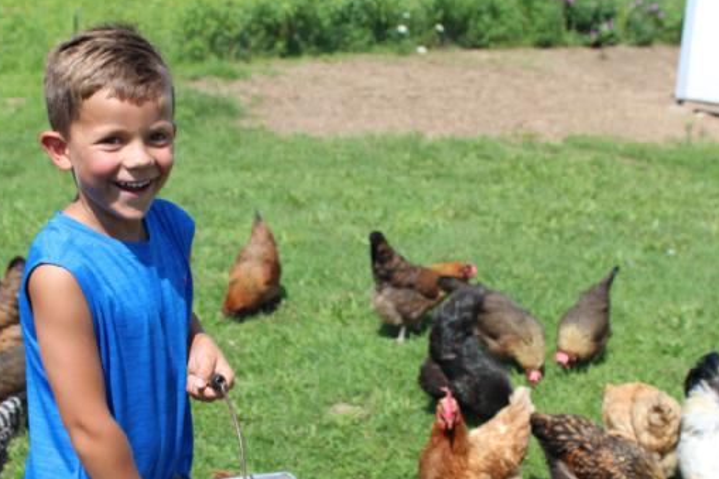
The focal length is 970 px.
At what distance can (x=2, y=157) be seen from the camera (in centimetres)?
1005

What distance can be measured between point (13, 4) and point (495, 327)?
42.0 feet

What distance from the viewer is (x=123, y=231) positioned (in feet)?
7.84

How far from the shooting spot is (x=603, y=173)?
1041 centimetres

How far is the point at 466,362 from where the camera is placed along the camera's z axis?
17.6 feet

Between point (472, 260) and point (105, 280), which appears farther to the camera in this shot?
point (472, 260)

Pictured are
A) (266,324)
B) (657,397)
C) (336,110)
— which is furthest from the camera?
(336,110)

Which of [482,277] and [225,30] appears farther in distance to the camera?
[225,30]

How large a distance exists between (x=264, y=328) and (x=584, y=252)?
2977 millimetres

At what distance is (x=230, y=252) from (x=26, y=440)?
113 inches

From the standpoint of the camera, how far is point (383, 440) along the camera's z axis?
5135mm

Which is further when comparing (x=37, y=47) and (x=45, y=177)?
(x=37, y=47)

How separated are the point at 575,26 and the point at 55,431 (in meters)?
17.1

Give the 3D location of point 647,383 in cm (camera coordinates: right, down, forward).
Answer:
(174, 87, 583)

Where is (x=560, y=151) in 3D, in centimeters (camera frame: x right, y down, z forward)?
(233, -101, 1136)

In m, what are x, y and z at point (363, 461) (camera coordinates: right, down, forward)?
(0.02, 1.14, 4.91)

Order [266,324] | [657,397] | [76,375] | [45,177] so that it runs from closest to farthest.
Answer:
[76,375] < [657,397] < [266,324] < [45,177]

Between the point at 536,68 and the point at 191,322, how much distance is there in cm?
1396

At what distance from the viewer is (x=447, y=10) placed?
16931 mm

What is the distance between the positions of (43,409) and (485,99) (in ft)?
39.4

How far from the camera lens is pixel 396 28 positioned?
16422 mm

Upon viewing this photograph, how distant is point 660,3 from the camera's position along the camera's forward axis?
19.0 metres

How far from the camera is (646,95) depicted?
14.9 meters
